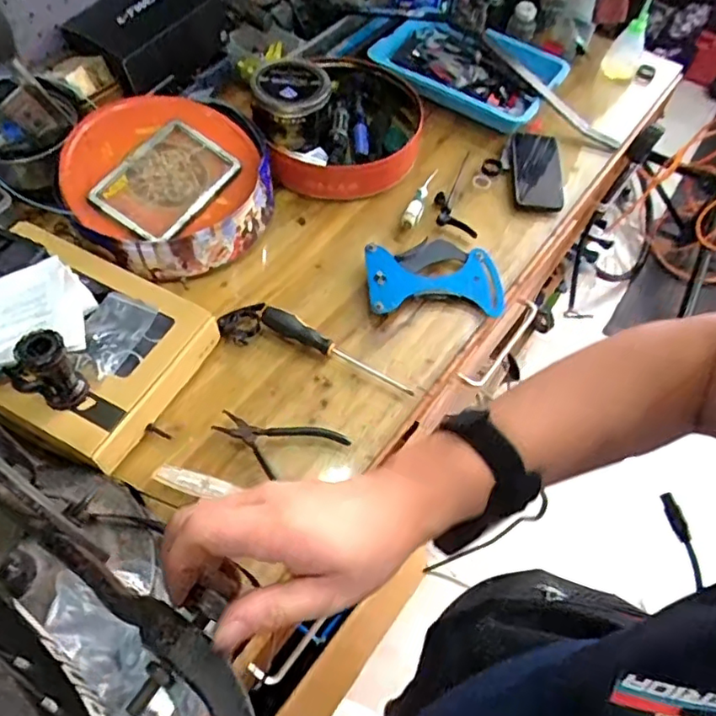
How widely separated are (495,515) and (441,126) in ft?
2.72

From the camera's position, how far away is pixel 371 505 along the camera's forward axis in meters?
0.31

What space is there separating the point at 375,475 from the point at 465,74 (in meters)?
0.96

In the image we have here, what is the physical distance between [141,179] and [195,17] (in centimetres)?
33.2

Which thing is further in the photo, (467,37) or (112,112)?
(467,37)

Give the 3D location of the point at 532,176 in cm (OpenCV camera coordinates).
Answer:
(32.7, -33.9, 110.1)

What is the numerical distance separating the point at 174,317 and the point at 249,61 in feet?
1.79

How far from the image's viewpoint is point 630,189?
1962 mm

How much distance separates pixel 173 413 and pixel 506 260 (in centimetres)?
53.1

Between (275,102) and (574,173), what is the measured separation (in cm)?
55.6

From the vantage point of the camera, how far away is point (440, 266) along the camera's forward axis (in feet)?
2.87

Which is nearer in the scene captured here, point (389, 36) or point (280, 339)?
point (280, 339)

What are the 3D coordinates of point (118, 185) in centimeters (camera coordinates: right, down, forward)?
(-32.6, -23.4, 80.1)

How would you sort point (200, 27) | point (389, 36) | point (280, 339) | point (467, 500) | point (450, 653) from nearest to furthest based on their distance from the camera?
point (467, 500) → point (450, 653) → point (280, 339) → point (200, 27) → point (389, 36)

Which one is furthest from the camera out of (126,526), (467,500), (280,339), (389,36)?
(389,36)

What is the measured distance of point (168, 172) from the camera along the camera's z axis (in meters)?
0.83

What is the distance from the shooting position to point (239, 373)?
76.2 cm

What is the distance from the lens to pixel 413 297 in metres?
0.81

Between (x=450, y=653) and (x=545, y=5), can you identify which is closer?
(x=450, y=653)

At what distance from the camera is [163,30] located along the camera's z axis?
0.92 metres

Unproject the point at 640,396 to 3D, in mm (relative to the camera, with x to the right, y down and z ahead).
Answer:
(179, 24, 373)

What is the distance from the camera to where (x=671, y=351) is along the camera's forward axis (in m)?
0.37

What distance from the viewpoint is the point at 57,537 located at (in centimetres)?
36.8
